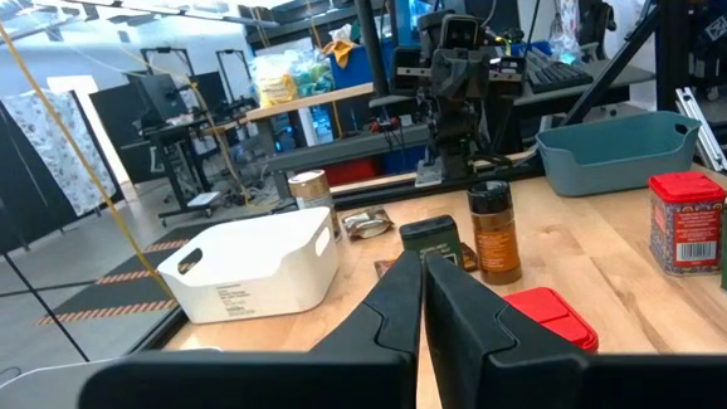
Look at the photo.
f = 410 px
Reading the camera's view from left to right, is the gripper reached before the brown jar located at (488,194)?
yes

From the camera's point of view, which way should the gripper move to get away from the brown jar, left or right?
left

